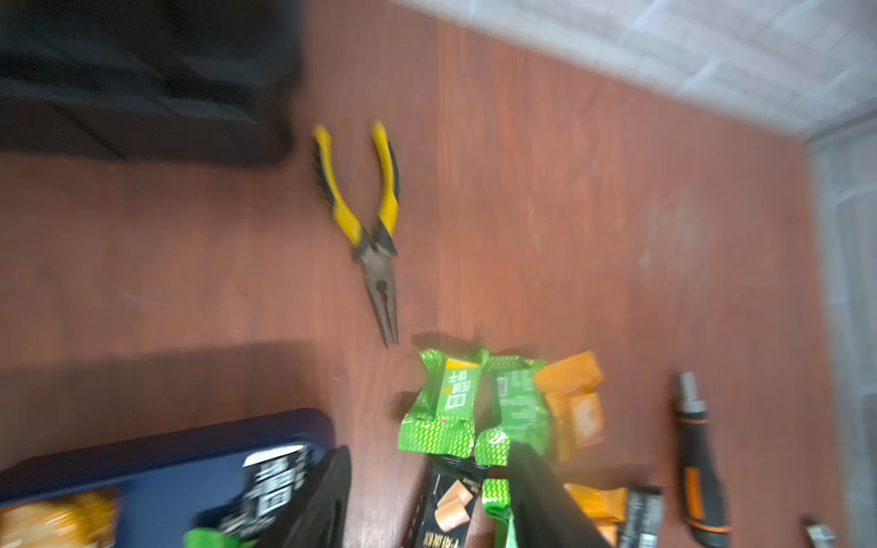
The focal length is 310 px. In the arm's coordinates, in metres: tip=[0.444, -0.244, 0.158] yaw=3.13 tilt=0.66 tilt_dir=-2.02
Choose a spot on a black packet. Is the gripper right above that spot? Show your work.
Black packet: pixel (449, 469)
Spot straight below the gripper: (373, 372)
Offset right in the picture ≈ 0.058 m
Offset up in the picture ≈ -0.070 m
Picture right, in the arm's axes = (cos(yaw), sin(yaw)) = (cos(3.13), sin(3.13)) = (-1.000, 0.012)
Picture up, in the arm's axes = (-sin(yaw), cos(yaw)) = (-0.012, -1.000)
Move = offset right × picture right + offset up × picture up = 0.058 × (-1.000, 0.012) + (-0.070) × (-0.012, -1.000) = (-0.057, 0.071) m
Target = tip + move = (0.444, -0.244) + (-0.057, 0.071) = (0.387, -0.173) m
Length of the move = √((-0.057)² + 0.071²) = 0.091 m
Lined up (within 0.02 m)? 0.091 ≥ 0.02, so no
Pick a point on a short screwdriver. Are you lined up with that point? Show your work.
Short screwdriver: pixel (701, 493)
Spot straight below the gripper: (373, 372)
Offset right in the picture ≈ 0.308 m
Offset up in the picture ≈ -0.119 m
Picture right, in the arm's axes = (cos(yaw), sin(yaw)) = (cos(3.13), sin(3.13)) = (-1.000, 0.012)
Picture up, in the arm's axes = (-sin(yaw), cos(yaw)) = (-0.012, -1.000)
Move = offset right × picture right + offset up × picture up = 0.308 × (-1.000, 0.012) + (-0.119) × (-0.012, -1.000) = (-0.307, 0.123) m
Target = tip + move = (0.444, -0.244) + (-0.307, 0.123) = (0.137, -0.121) m
Length of the move = √((-0.307)² + 0.123²) = 0.331 m
Lined up (within 0.02 m)? 0.331 ≥ 0.02, so no
